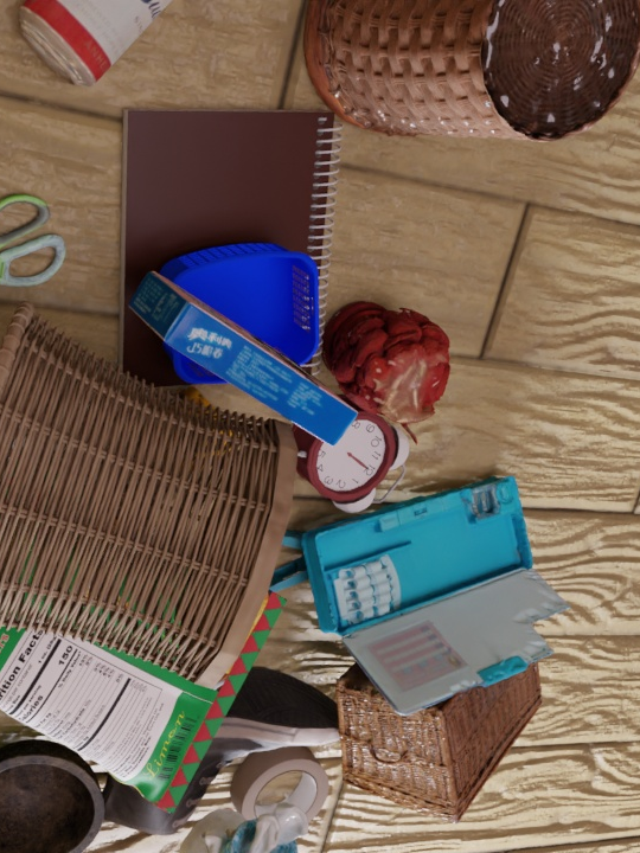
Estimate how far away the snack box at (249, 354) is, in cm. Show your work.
Edge pixels: (134, 291), (347, 428)
Real size: about 17.3 cm
Apparent size = sqrt((347 - 134)^2 + (428 - 291)^2) = 253 px
Focal length: about 1090 px
Distance = focal length * real size / apparent size = 1090 * 17.3 / 253 = 74.5 cm
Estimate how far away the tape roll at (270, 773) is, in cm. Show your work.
Edge pixels: (230, 784), (329, 784)
Real size: about 9.6 cm
Apparent size = 329 - 230 = 99 px
Distance = focal length * real size / apparent size = 1090 * 9.6 / 99 = 105.7 cm
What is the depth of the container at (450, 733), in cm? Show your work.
Edge pixels: (336, 704), (540, 704)
Real size: about 18.5 cm
Apparent size = 540 - 336 = 204 px
Distance = focal length * real size / apparent size = 1090 * 18.5 / 204 = 98.8 cm
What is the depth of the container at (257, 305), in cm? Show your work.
Edge pixels: (160, 273), (319, 274)
Real size: about 11.9 cm
Apparent size = sqrt((319 - 160)^2 + (274 - 273)^2) = 159 px
Distance = focal length * real size / apparent size = 1090 * 11.9 / 159 = 81.6 cm
